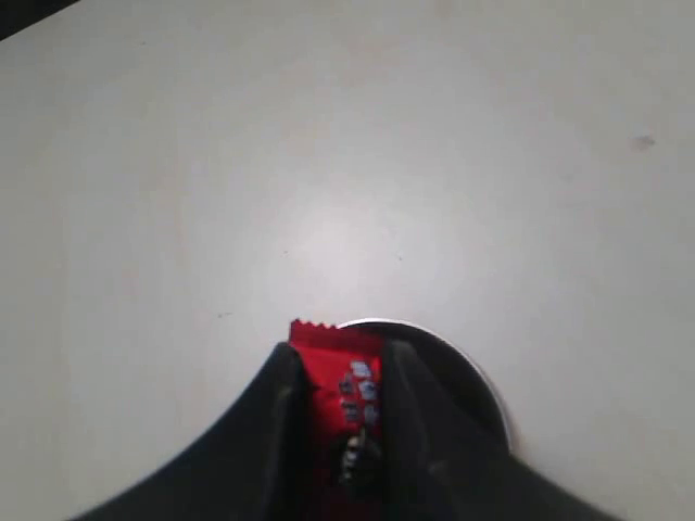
The spot at pixel 28,137 — depth? In inches, please.
15.4 inches

What distance is the spot at pixel 635,147 from the camera at? In inches, please.
9.4 inches

Is the spot at pixel 105,496 or is the spot at pixel 280,33 the farther one from the camera?
the spot at pixel 280,33

How far is the spot at pixel 25,193 located from the spot at pixel 280,33? In inches, please.
7.9 inches

